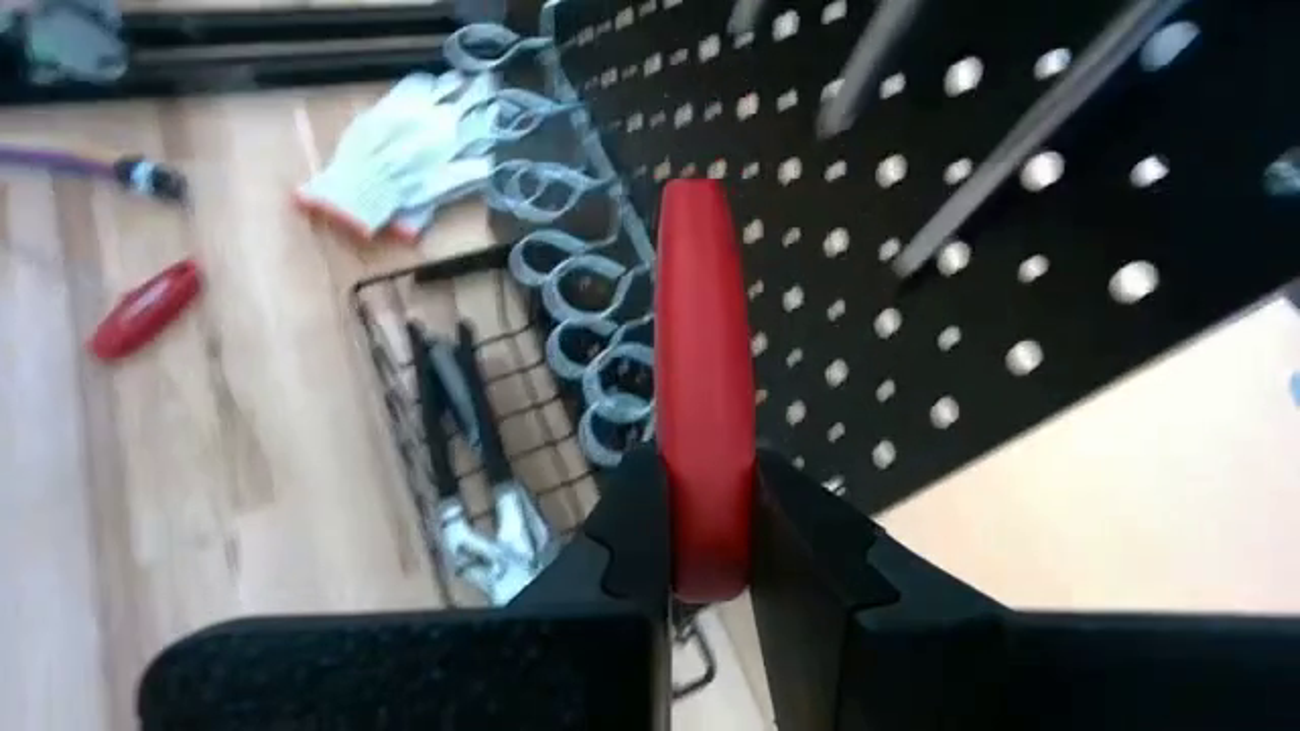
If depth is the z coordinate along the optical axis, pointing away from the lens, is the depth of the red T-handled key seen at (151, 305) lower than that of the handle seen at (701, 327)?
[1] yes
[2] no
2
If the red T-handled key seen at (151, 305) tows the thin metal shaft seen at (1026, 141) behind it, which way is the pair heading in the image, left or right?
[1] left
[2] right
1
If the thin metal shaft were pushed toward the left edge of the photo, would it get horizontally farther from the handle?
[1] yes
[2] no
2
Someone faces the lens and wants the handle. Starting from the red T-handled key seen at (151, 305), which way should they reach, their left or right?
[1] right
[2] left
2
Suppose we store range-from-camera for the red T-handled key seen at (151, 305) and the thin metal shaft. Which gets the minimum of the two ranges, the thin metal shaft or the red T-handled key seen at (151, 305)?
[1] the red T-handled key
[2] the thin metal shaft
2
